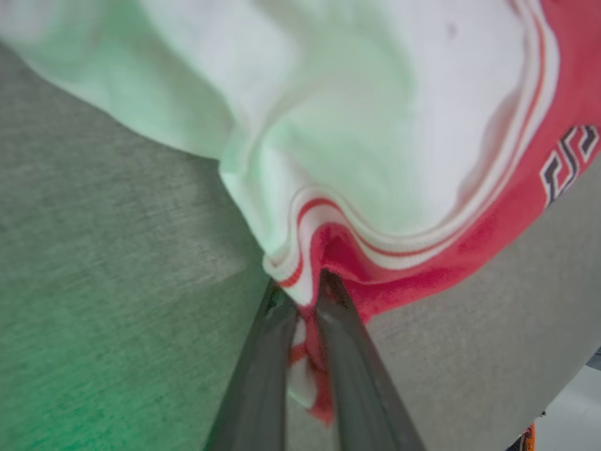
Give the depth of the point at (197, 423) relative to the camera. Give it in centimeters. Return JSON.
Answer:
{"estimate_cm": 10.1}
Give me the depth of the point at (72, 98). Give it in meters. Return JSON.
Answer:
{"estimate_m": 0.082}
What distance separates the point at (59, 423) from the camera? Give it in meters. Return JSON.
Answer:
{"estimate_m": 0.088}
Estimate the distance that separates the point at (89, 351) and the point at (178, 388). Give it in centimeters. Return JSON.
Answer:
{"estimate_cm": 2.8}
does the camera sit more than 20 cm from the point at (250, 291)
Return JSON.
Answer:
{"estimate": false}
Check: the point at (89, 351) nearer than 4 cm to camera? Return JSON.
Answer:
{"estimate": false}
